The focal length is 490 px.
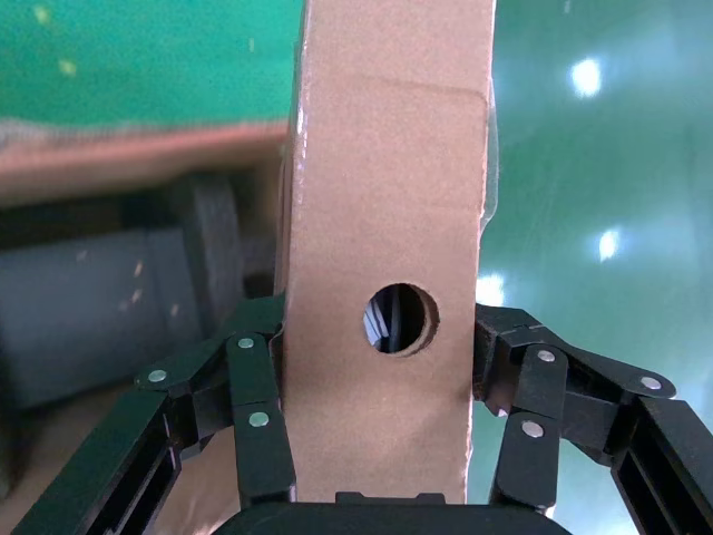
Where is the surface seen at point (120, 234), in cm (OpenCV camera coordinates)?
(-25.7, -3.6, 51.8)

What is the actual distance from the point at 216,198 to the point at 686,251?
2.614ft

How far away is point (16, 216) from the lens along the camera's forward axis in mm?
474

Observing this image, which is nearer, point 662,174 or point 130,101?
point 130,101

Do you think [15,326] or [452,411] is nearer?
[452,411]

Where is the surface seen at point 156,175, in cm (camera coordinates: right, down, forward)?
(-19.5, -8.9, 46.4)

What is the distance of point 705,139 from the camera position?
839mm

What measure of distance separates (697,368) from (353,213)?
1008 mm

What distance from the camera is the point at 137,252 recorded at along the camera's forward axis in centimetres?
52.5

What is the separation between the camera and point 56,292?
48.9 cm

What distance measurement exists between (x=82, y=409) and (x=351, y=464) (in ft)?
1.569

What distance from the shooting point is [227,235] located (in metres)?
0.495

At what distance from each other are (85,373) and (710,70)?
103.1 cm

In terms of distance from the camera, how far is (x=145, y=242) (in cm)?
52.7

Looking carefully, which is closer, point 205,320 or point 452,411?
point 452,411

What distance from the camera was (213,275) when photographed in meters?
0.493

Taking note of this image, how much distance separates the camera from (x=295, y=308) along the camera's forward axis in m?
0.122

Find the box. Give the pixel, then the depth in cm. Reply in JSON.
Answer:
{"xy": [387, 222], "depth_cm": 12.4}
